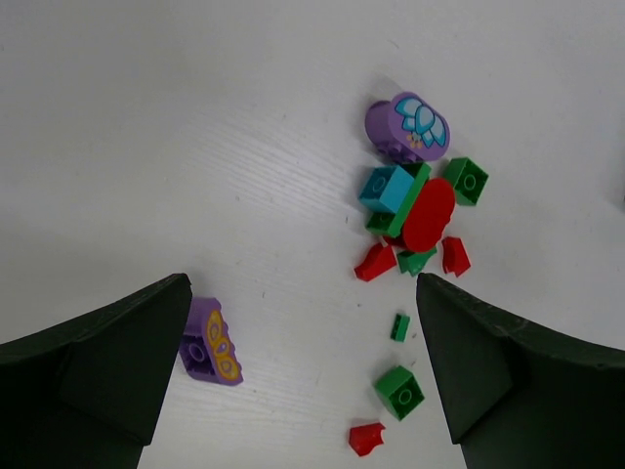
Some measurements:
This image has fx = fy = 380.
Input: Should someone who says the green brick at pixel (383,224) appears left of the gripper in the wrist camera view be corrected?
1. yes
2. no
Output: 1. yes
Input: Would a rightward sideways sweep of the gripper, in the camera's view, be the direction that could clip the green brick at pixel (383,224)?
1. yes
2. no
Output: 1. yes
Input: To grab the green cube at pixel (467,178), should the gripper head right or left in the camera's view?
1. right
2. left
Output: 1. right
